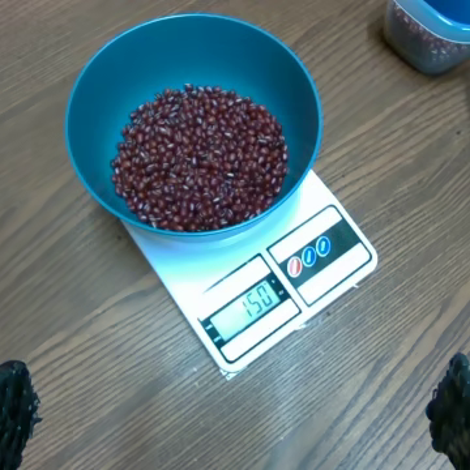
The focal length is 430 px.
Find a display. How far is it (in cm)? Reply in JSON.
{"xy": [259, 300], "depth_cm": 32.2}
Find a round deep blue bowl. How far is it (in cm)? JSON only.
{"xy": [204, 50], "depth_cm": 32.4}
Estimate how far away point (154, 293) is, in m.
0.339
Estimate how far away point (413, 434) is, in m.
0.309
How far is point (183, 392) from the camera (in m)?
0.314
